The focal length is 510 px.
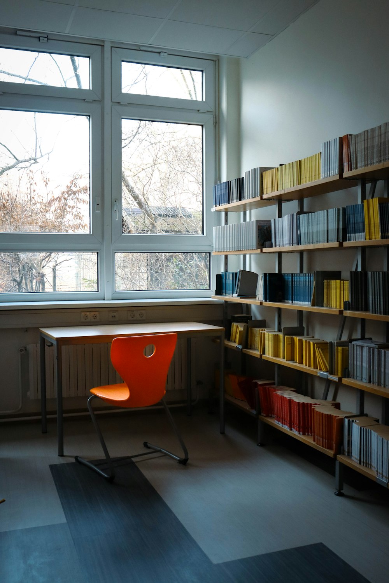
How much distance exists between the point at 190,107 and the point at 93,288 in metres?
1.93

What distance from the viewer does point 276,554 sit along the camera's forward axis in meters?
2.23

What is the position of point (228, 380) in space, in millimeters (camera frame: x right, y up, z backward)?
(287, -741, -4258)

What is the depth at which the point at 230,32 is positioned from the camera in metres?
3.91

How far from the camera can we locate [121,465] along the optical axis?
130 inches

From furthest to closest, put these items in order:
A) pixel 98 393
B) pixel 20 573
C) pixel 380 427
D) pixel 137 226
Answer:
pixel 137 226
pixel 98 393
pixel 380 427
pixel 20 573

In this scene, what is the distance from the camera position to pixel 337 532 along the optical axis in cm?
241

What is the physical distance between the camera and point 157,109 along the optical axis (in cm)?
469

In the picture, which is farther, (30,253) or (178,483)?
(30,253)

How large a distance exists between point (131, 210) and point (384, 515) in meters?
3.18

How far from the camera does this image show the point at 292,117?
383 centimetres

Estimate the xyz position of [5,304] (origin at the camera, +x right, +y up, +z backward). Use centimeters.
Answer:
(-152, -10, -410)

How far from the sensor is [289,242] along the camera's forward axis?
134 inches

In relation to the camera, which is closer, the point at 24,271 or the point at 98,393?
the point at 98,393

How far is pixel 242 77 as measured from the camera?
183 inches

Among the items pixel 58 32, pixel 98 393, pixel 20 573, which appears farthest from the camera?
pixel 58 32

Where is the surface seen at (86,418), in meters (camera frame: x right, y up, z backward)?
(-0.92, -1.08, -4.33)

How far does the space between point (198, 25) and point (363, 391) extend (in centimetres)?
284

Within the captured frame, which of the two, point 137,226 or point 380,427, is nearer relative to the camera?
point 380,427

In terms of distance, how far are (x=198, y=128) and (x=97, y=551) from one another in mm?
3811

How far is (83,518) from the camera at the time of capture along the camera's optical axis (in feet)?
8.48

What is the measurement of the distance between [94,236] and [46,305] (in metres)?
0.78

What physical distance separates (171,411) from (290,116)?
2674 mm
